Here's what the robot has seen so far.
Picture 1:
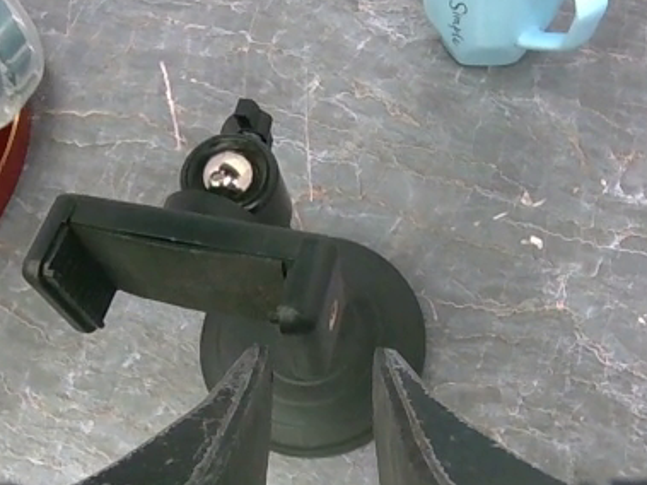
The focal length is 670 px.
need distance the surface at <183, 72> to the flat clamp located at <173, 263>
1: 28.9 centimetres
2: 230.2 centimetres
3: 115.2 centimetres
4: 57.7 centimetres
1: 28.9 centimetres
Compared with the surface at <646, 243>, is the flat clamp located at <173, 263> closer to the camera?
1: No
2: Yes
2: Yes
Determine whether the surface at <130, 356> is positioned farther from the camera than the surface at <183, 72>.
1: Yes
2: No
2: No
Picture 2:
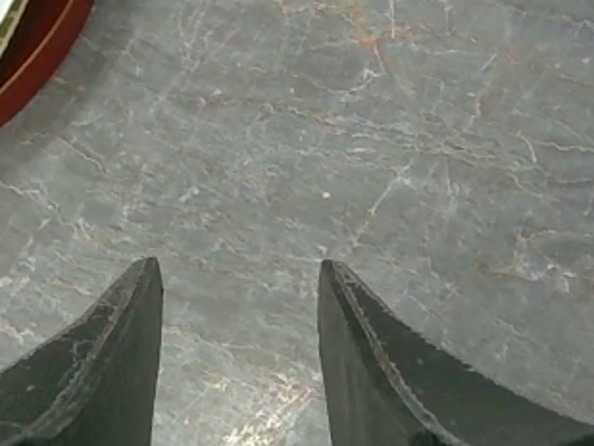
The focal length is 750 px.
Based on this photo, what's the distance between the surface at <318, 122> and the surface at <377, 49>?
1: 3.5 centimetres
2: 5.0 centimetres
2: 5.0 centimetres
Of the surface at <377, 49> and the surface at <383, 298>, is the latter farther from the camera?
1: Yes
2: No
2: No
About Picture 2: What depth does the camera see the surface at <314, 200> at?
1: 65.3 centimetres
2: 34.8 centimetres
2: 34.8 centimetres
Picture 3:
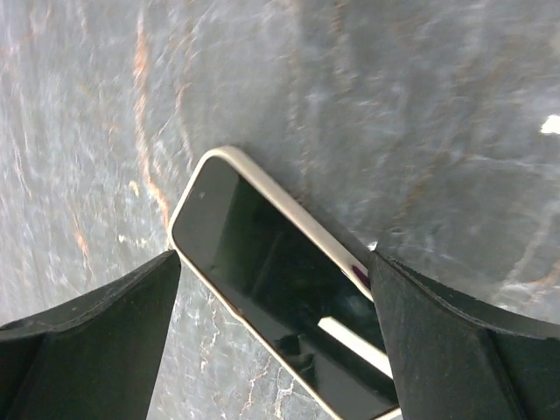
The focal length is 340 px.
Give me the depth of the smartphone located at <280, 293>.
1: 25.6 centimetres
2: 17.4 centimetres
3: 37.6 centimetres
2: 17.4 centimetres
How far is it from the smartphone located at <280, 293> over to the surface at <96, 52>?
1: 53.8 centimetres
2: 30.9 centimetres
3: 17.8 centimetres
3: 17.8 centimetres
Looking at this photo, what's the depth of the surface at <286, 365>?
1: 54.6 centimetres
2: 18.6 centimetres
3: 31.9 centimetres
2: 18.6 centimetres
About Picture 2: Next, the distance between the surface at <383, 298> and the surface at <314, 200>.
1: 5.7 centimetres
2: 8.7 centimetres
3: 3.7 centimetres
1: 5.7 centimetres
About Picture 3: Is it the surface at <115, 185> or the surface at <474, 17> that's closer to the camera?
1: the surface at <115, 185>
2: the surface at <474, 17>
2: the surface at <474, 17>
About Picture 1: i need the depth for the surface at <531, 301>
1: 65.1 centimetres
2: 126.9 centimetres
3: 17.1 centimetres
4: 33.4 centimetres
4: 33.4 centimetres
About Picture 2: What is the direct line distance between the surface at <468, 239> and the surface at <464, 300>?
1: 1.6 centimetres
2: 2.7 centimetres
2: 2.7 centimetres
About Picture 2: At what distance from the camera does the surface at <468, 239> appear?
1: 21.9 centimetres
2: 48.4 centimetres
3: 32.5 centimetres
3: 32.5 centimetres
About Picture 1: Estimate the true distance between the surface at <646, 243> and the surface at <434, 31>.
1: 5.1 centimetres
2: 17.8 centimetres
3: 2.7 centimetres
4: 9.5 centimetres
2: 17.8 centimetres
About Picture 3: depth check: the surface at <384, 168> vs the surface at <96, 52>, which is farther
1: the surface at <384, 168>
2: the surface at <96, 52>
2: the surface at <96, 52>
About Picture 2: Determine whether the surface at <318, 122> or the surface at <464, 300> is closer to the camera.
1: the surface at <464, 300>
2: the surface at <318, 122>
1: the surface at <464, 300>
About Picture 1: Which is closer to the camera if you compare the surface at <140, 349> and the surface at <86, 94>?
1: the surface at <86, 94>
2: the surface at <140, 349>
2: the surface at <140, 349>
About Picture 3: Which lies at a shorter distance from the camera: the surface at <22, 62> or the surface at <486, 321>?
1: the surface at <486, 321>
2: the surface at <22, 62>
1: the surface at <486, 321>
